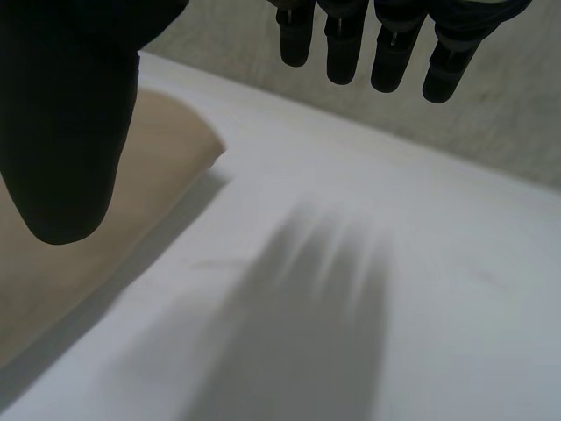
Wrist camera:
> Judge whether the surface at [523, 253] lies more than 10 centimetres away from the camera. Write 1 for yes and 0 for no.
1
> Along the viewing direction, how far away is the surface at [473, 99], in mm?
569 millimetres
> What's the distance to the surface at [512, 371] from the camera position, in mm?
202 millimetres
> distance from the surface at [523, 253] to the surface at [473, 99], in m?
0.331 metres
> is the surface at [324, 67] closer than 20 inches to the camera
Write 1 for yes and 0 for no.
0
